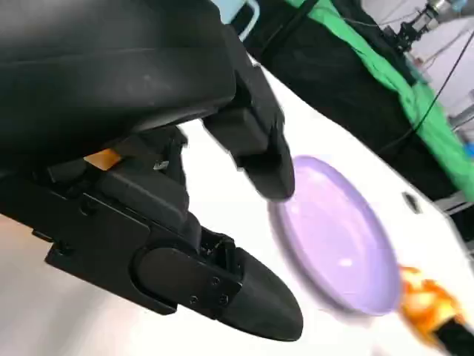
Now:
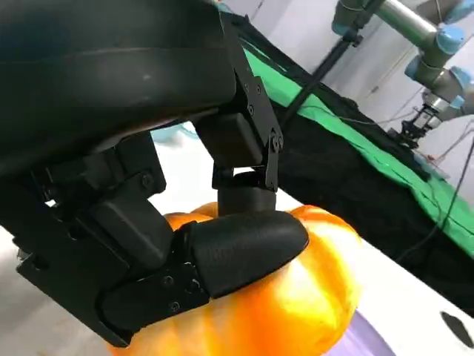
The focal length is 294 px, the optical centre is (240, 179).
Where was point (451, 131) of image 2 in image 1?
[445, 34]
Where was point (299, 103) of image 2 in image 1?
[310, 5]
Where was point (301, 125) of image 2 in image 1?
[310, 28]
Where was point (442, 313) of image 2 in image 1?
[403, 193]
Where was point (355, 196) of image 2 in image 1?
[350, 99]
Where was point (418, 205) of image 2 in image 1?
[401, 109]
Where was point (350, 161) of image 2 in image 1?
[350, 66]
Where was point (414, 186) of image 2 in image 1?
[401, 92]
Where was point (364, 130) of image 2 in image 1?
[365, 33]
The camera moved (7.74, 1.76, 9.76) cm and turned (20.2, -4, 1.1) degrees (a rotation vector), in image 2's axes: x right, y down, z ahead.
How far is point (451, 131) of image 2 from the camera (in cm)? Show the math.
Same point in image 1: (445, 34)
Lens distortion: small
With the camera's turn undone = (445, 34) rotated by (-20.2, 4, -1.1) degrees = (452, 140)
Shift in y = 140 - 131 = 9 px, too small to triangulate
Depth ≈ 152.7 cm
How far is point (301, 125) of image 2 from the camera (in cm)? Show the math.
Same point in image 1: (310, 28)
Lens distortion: small
With the camera's turn undone = (310, 28) rotated by (-20.2, 4, -1.1) degrees = (322, 140)
Shift in x = 322 - 301 = 21 px
Pixels from centre = 322 - 240 = 82 px
Depth = (focal length * move right - pixels from centre * move ahead) / shift = (294 * 7.74 - 82 * 9.76) / 21 = (2275.56 - 800.32) / 21 = 1475.24 / 21 = 70.2 cm
